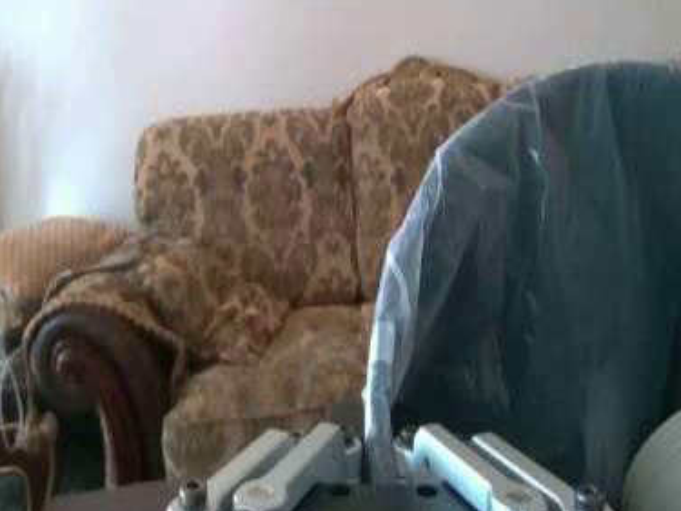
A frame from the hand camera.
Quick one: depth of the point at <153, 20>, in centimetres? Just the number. 222.4
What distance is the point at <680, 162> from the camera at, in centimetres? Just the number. 22.8
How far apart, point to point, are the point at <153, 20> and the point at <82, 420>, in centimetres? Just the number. 120.9
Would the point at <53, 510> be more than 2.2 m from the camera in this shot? no
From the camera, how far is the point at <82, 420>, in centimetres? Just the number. 153.6
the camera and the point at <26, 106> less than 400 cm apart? yes
